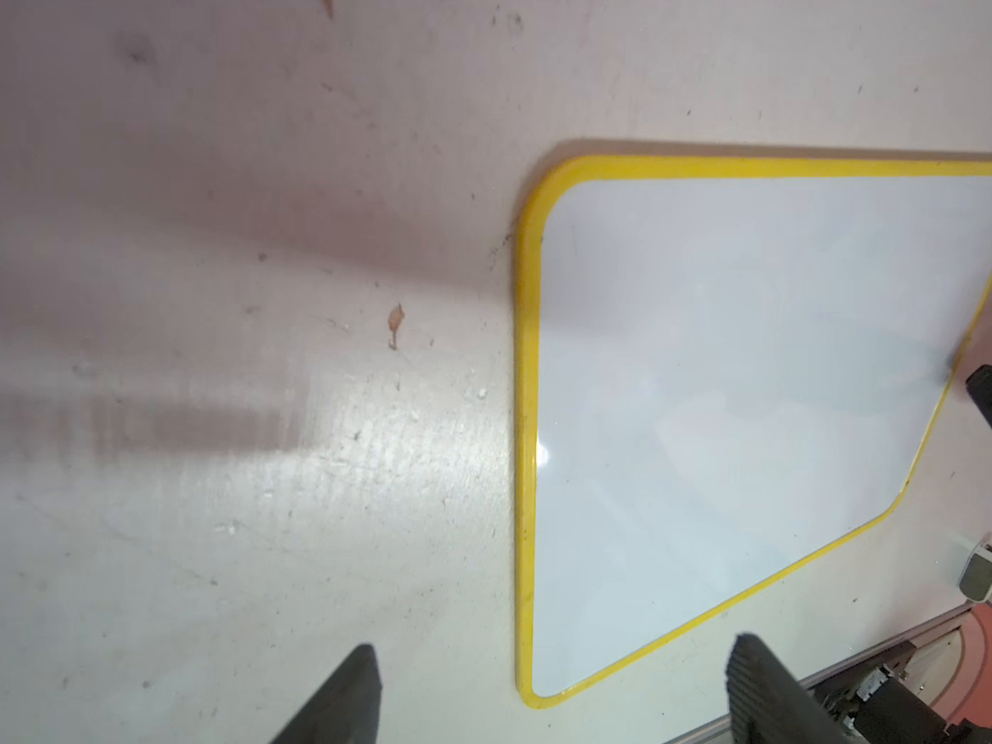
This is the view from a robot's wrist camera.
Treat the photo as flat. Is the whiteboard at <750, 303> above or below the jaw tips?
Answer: Above.
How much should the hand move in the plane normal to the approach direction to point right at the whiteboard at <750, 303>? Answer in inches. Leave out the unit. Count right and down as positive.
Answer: [+3.2, -1.5]
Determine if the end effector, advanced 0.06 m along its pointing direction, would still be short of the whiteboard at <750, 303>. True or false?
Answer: True.
